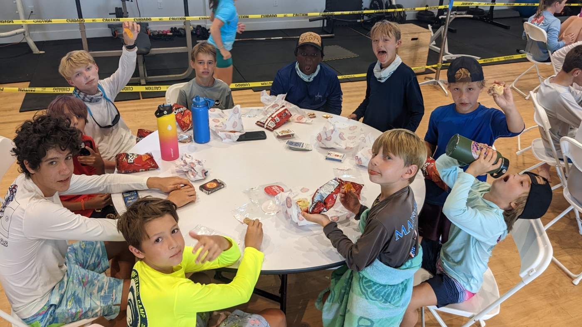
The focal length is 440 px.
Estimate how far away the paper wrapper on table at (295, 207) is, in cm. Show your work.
Edges: (293, 190), (297, 225)
Physical span parallel to the image plane ≈ 15.3 cm
Apparent span = √((297 - 293)² + (225 - 190)²) = 35 px
Distance from the camera = focal length × physical span / apparent span = 440 × 15.3 / 35 = 192.3 cm
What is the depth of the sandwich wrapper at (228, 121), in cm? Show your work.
Edges: (235, 105), (235, 141)
Physical span parallel to the image plane ≈ 21.2 cm
Apparent span = 141 - 105 = 36 px
Distance from the camera = focal length × physical span / apparent span = 440 × 21.2 / 36 = 259.1 cm
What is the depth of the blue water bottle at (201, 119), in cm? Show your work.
Edges: (203, 97), (198, 143)
Physical span parallel to the image plane ≈ 25.9 cm
Apparent span = √((203 - 198)² + (143 - 97)²) = 46 px
Distance from the camera = focal length × physical span / apparent span = 440 × 25.9 / 46 = 247.7 cm
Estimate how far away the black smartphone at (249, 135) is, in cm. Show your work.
Edges: (237, 139), (266, 136)
Physical span parallel to the image plane ≈ 17.6 cm
Apparent span = √((266 - 237)² + (139 - 136)²) = 29 px
Distance from the camera = focal length × physical span / apparent span = 440 × 17.6 / 29 = 267.0 cm
